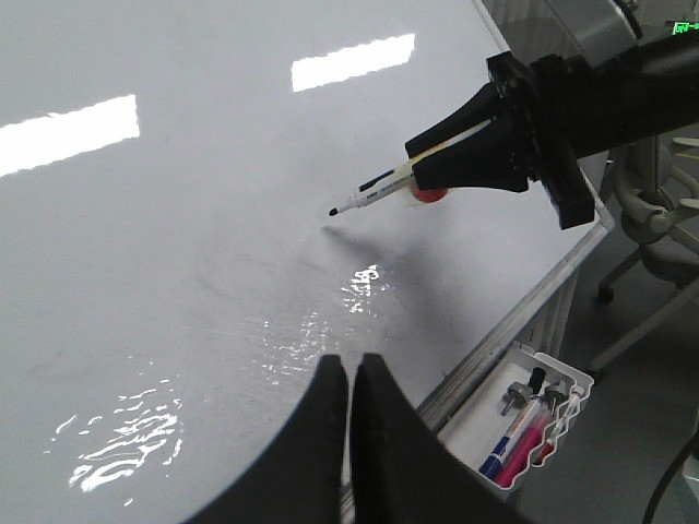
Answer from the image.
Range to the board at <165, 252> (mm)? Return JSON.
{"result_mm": 323}
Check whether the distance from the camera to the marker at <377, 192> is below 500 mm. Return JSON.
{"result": true}
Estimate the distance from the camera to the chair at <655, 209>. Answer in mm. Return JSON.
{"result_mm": 1337}
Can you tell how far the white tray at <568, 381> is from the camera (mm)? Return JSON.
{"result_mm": 655}
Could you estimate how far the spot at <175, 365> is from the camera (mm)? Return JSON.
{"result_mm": 304}
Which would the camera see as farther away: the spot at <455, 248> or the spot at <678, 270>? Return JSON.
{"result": "spot at <678, 270>"}
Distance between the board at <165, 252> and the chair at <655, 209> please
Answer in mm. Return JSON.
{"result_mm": 1333}
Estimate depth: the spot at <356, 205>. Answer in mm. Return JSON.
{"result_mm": 397}
